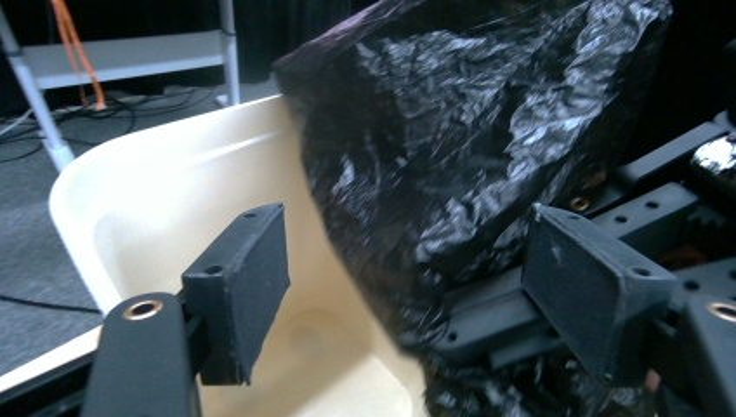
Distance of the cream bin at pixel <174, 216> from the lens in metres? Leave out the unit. 0.181
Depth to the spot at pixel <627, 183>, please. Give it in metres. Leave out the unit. 0.126
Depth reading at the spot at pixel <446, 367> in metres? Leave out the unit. 0.104
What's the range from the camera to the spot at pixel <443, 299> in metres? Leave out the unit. 0.116
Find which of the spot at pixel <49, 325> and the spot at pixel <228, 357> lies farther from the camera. spot at pixel <49, 325>
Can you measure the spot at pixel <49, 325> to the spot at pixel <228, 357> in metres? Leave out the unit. 1.260
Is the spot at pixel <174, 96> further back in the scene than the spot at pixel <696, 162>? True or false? True.
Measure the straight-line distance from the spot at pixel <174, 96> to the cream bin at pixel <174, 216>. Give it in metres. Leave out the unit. 2.016
